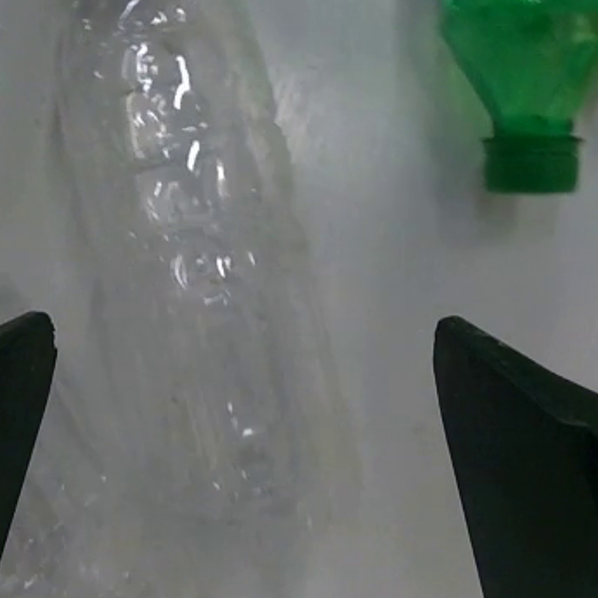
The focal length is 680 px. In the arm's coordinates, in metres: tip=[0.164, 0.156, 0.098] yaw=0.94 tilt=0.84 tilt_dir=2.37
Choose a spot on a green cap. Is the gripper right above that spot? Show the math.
Green cap: at (534, 165)
Where the gripper would land: (212, 286)
Offset right in the image: about 0.101 m
Offset up in the image: about 0.042 m
Image right, in the arm's axes = (cos(yaw), sin(yaw)) = (cos(0.94), sin(0.94)) = (0.590, 0.808)
Image up, in the arm's axes = (-sin(yaw), cos(yaw)) = (-0.808, 0.590)
Move = offset right * image right + offset up * image up = 0.101 * (0.590, 0.808) + 0.042 * (-0.808, 0.590) = (0.026, 0.106) m
Goal = tip + move = (0.164, 0.156) + (0.026, 0.106) = (0.190, 0.262) m
Distance to move = sqrt(0.026^2 + 0.106^2) = 0.109 m
Lined up (within 0.02 m)? 0.109 >= 0.02, so no
